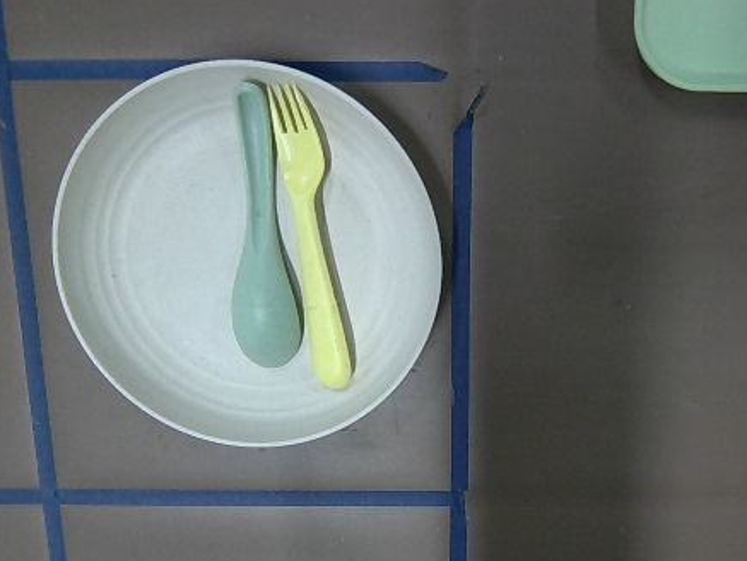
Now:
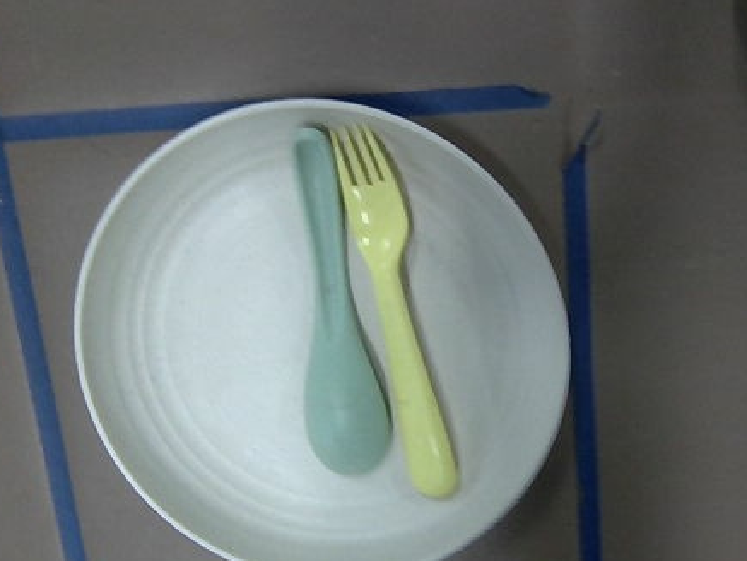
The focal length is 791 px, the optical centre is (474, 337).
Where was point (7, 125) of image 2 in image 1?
[14, 67]
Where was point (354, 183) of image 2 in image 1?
[284, 130]
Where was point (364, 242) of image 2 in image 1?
[286, 176]
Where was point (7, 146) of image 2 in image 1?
[13, 83]
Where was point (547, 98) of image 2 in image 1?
[445, 74]
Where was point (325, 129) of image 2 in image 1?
[262, 85]
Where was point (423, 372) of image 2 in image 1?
[329, 285]
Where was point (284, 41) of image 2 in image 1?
[235, 14]
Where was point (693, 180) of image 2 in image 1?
[552, 148]
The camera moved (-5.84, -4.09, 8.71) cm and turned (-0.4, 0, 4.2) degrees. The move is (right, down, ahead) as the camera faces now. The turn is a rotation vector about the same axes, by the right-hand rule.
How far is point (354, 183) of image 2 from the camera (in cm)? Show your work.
Same point in image 1: (284, 130)
Lens distortion: small
Without the rotation = (284, 130) rotated by (0.4, 0, -4.2) degrees = (269, 139)
Shift in x = 269 - 354 = -85 px
Pixels from centre = 269 - 474 = -205 px
Depth = (focal length * move right - pixels from centre * move ahead) / shift = (791 * (-5.84) - (-205) * 8.71) / (-85) = (-4619.44 - (-1785.55)) / (-85) = -2833.89 / (-85) = 33.3 cm
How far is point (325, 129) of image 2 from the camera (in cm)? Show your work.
Same point in image 1: (262, 85)
Lens distortion: small
Without the rotation = (262, 85) rotated by (0.4, 0, -4.2) degrees = (243, 95)
Shift in x = 243 - 325 = -82 px
Pixels from centre = 243 - 474 = -231 px
Depth = (focal length * move right - pixels from centre * move ahead) / shift = (791 * (-5.84) - (-231) * 8.71) / (-82) = (-4619.44 - (-2012.01)) / (-82) = -2607.43 / (-82) = 31.8 cm
